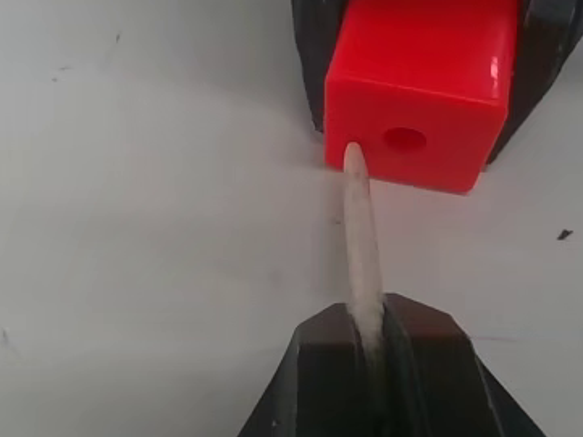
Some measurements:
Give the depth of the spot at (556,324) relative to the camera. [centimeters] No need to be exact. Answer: Around 11 cm
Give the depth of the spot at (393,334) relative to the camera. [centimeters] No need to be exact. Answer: Around 8 cm
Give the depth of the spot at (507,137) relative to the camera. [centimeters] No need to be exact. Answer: Around 12 cm
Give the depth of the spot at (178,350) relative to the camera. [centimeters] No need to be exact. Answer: Around 11 cm
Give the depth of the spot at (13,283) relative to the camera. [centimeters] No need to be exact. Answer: Around 12 cm
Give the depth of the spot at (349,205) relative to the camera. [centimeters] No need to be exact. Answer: Around 12 cm
